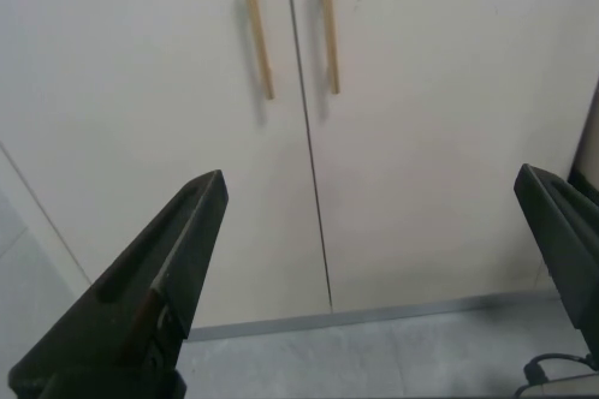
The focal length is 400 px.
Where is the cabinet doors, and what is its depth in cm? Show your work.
Location: (297, 121)
Edge pixels: (10, 161), (305, 125)
Apparent size = sqrt((305 - 10)**2 + (161 - 125)**2) = 297 px
Actual size ~ 41.4 cm
Depth = focal length * actual size / apparent size = 400 * 41.4 / 297 = 55.8 cm
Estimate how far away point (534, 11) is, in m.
0.492
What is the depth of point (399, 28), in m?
0.489
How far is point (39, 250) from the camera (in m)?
0.631
